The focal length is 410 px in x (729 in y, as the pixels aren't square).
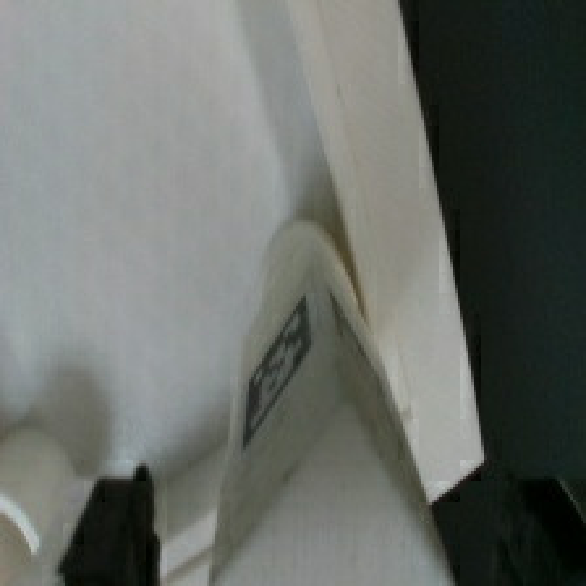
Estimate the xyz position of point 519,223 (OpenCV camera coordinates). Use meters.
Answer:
(0.084, -0.014, 0.157)

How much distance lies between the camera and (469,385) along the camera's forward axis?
0.136 metres

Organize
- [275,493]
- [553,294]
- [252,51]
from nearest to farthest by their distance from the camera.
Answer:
[275,493] < [252,51] < [553,294]

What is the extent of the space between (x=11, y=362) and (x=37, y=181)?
0.137ft

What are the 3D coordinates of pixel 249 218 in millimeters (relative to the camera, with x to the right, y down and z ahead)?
(-17, -14, 151)

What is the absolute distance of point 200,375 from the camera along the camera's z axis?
0.160 meters

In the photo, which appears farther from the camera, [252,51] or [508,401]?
[508,401]

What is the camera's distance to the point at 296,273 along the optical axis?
0.115 metres

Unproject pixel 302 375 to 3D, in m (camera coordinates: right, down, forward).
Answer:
(0.001, 0.010, 0.081)

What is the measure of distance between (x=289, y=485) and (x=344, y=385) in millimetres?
12

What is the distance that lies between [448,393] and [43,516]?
14.5cm

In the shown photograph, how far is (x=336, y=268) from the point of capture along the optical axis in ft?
0.419

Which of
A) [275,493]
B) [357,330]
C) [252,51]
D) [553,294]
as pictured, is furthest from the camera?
[553,294]

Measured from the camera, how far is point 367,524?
0.217 ft

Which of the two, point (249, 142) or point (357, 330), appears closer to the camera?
point (357, 330)

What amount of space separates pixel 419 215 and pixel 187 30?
8.4 cm

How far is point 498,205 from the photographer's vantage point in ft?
0.510

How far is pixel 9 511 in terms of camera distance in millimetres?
144

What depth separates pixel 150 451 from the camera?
0.541 ft

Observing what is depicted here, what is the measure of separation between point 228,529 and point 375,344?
70 millimetres

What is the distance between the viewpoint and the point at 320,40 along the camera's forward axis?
116mm

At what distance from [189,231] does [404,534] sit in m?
0.107

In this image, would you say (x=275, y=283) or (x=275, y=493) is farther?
(x=275, y=283)
